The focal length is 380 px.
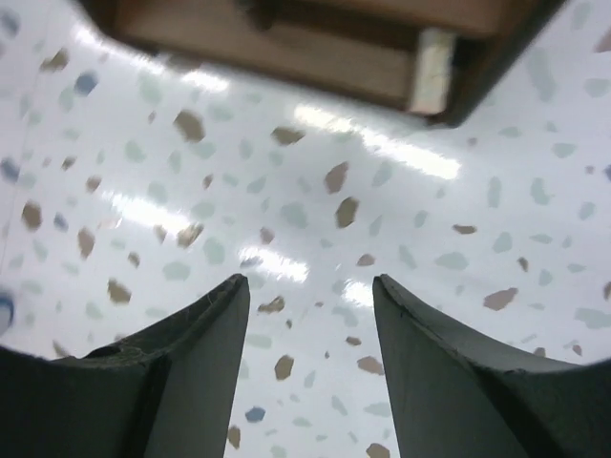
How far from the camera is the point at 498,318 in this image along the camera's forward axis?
249 millimetres

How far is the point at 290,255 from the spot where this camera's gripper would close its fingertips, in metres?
0.10

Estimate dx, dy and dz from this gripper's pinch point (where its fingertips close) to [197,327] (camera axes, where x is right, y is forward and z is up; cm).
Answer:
(-2.6, -6.0, -0.4)

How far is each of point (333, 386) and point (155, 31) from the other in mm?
244

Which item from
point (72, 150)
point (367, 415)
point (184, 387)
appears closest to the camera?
point (184, 387)

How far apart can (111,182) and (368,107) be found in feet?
0.57

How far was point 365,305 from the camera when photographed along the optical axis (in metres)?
0.25

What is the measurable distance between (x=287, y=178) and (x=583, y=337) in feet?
0.73

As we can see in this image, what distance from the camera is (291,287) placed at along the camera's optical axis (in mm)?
254

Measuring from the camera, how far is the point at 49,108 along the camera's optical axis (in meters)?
0.24

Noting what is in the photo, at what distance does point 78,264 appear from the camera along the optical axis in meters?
0.26

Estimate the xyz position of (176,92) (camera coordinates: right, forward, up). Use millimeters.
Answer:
(-85, 231, 89)

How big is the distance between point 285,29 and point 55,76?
160 millimetres

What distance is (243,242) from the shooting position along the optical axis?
0.25 meters

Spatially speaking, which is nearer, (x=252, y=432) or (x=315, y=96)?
(x=315, y=96)

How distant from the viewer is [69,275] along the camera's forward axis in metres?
0.26

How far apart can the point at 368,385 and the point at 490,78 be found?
0.21m

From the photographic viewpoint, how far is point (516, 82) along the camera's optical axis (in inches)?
8.55

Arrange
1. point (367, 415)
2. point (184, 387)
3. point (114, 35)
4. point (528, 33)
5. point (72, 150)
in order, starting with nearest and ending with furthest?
point (184, 387)
point (528, 33)
point (114, 35)
point (72, 150)
point (367, 415)

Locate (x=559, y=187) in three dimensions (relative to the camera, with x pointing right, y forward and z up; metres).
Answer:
(0.152, 0.228, 0.029)

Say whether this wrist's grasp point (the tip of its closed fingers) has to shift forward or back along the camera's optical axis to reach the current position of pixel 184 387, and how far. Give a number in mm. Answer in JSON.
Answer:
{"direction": "back", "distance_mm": 74}

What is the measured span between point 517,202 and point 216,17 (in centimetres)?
20.0

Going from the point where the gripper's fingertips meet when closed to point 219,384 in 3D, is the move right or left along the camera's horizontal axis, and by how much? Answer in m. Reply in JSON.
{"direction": "left", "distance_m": 0.024}

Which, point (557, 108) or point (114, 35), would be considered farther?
point (557, 108)

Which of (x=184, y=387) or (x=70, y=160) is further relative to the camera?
(x=70, y=160)

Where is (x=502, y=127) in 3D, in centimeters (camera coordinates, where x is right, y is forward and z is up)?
(11.4, 22.3, 6.4)

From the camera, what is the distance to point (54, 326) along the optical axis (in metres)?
0.27
